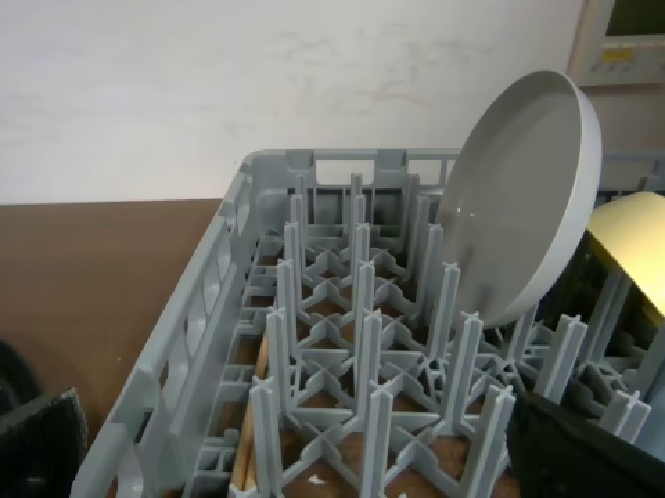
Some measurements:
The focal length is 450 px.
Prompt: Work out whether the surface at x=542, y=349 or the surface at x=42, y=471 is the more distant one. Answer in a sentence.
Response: Between the surface at x=542, y=349 and the surface at x=42, y=471, the greater distance from the camera belongs to the surface at x=542, y=349.

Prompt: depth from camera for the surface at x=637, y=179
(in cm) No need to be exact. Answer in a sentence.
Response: Relative to the camera, the surface at x=637, y=179 sits at a depth of 50 centimeters.

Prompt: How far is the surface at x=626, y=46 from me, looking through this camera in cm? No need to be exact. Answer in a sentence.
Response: In this image, the depth of the surface at x=626, y=46 is roughly 56 centimeters.

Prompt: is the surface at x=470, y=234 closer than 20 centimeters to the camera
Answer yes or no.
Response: no

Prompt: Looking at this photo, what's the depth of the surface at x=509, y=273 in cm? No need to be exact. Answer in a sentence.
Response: From the lens, the surface at x=509, y=273 is about 32 centimeters away.

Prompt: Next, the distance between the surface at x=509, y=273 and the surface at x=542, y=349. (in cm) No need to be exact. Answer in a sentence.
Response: Going straight from the surface at x=509, y=273 to the surface at x=542, y=349 covers 7 centimeters.

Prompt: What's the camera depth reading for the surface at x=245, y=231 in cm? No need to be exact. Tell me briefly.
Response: The surface at x=245, y=231 is at a depth of 41 centimeters.

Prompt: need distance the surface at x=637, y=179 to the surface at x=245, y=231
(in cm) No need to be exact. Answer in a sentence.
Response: Taking depth into account, the surface at x=637, y=179 and the surface at x=245, y=231 are 42 centimeters apart.

